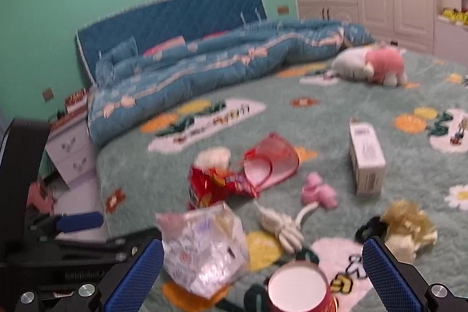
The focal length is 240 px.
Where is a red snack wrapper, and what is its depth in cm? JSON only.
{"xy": [211, 185], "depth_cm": 37.3}
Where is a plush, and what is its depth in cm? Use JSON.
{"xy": [373, 64], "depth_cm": 68.7}
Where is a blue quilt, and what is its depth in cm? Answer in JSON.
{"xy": [137, 87], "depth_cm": 85.5}
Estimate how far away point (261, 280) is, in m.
0.276
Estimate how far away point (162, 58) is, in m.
1.065
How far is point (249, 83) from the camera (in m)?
0.899
